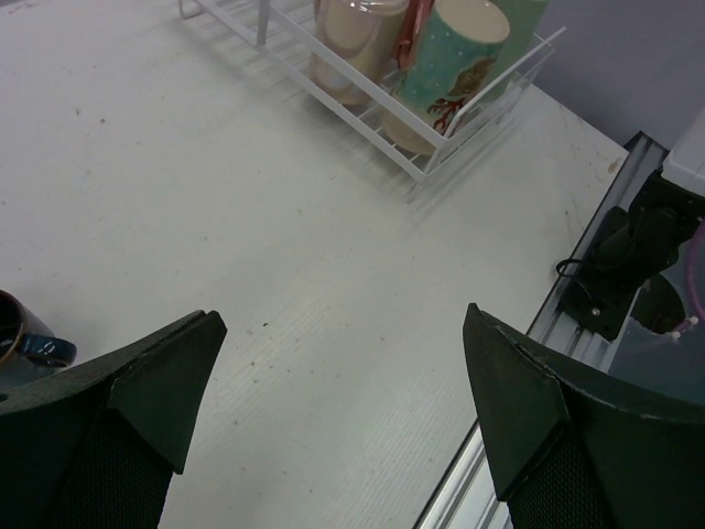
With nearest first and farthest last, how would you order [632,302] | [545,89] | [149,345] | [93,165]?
[149,345] < [93,165] < [632,302] < [545,89]

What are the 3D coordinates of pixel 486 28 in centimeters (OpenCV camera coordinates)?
(11.4, -21.6, 38.3)

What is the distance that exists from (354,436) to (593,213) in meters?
0.445

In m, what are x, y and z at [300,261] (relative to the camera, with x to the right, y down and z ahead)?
(-0.060, -0.006, 0.435)

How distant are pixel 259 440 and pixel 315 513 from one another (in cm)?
7.2

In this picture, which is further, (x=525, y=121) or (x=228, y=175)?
(x=525, y=121)

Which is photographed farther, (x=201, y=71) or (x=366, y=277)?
(x=201, y=71)

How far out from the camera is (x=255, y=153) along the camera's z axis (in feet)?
1.589

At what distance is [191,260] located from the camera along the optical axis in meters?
0.407

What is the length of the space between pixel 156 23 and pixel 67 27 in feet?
0.325

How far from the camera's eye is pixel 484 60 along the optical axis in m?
0.390

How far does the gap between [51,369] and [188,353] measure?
24.4 cm

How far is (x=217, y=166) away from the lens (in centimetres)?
46.4

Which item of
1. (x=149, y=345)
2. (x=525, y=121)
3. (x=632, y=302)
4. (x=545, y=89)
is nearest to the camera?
(x=149, y=345)

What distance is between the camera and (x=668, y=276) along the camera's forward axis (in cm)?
55.6

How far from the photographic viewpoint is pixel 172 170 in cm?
44.8

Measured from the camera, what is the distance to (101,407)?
8.8cm

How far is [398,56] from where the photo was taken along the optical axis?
0.539 m

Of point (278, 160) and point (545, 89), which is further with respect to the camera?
point (545, 89)

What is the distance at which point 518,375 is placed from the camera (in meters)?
0.107

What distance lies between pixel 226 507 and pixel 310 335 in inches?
6.02

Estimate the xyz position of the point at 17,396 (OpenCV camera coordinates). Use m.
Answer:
(-0.065, 0.024, 0.080)

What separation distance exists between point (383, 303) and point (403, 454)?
14.2 centimetres
